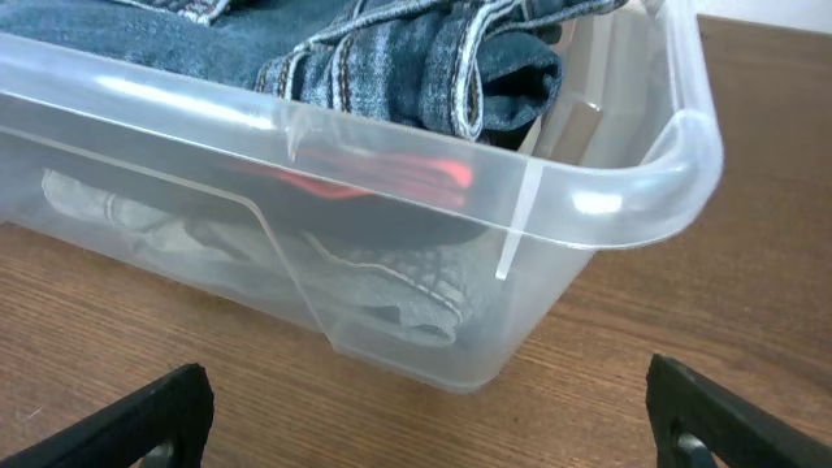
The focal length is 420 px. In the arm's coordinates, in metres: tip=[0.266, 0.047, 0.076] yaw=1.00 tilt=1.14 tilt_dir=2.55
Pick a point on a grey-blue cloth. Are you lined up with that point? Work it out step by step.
Grey-blue cloth: pixel (440, 65)
Going straight down, the gripper lands: below the picture
Offset right in the picture ~ 0.005 m
Offset up in the picture ~ 0.061 m
Picture right, in the arm's axes = (cos(yaw), sin(yaw)) = (cos(1.00), sin(1.00)) = (0.540, 0.841)
Picture up, in the arm's axes = (-sin(yaw), cos(yaw)) = (-0.841, 0.540)
Move = offset right * picture right + offset up * picture up = 0.005 * (0.540, 0.841) + 0.061 * (-0.841, 0.540) = (-0.049, 0.037) m
New position = tip + move = (0.266, 0.047) + (-0.049, 0.037) = (0.217, 0.084) m
Distance to move = sqrt((-0.049)**2 + 0.037**2) = 0.061 m
Lined up (within 0.02 m)? 0.061 >= 0.02, so no
